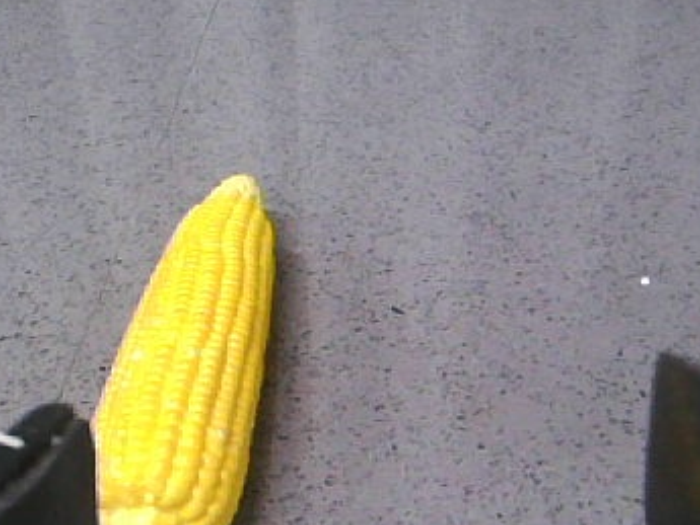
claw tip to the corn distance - 20 cm.
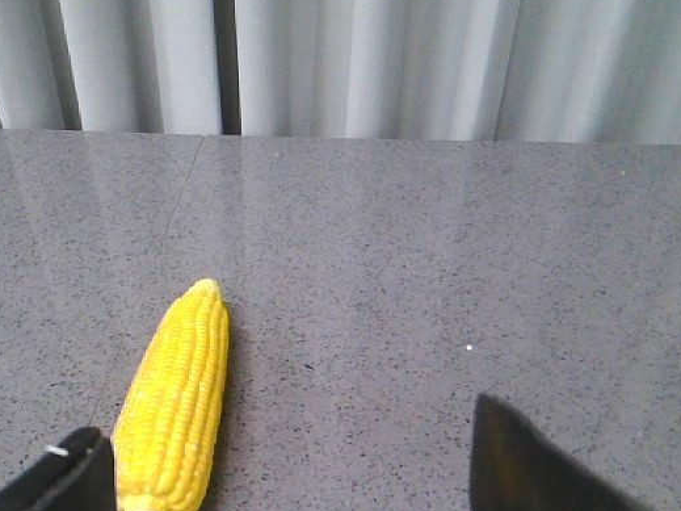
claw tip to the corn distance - 20 cm.
